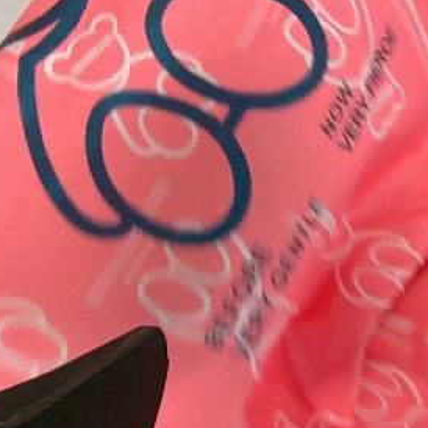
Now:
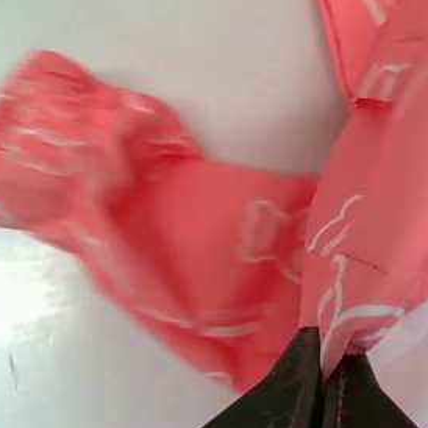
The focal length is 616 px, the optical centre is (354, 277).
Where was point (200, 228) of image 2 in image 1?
out of view
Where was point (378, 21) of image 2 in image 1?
out of view
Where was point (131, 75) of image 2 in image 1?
out of view
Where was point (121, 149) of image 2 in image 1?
out of view
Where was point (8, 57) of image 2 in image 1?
out of view
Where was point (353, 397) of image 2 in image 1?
on the gripper
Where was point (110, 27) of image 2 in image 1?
out of view
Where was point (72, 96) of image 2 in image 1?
out of view
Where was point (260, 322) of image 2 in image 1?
out of view
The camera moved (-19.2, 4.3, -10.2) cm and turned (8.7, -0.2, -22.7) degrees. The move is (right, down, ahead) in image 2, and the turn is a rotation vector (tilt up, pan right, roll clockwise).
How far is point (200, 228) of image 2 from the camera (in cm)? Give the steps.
Match in image 1: out of view, so can't triangulate
Depth ≈ 29.9 cm
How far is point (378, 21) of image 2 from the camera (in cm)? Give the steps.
Match in image 1: out of view, so can't triangulate
Depth ≈ 32.7 cm
